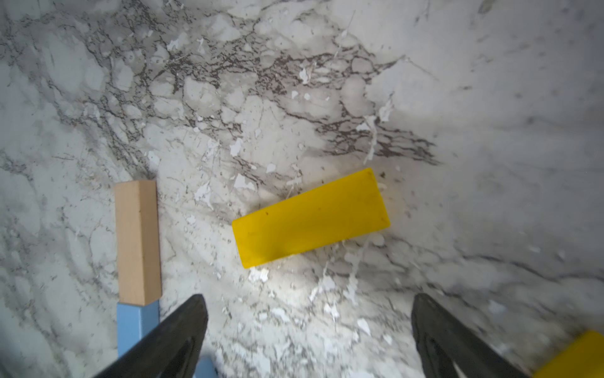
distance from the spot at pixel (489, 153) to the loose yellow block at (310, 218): 9.5 centimetres
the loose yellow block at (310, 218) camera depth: 11.9 centimetres
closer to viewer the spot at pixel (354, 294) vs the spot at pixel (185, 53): the spot at pixel (354, 294)
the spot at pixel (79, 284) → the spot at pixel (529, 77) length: 37.5 centimetres
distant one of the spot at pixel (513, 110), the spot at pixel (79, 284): the spot at pixel (79, 284)
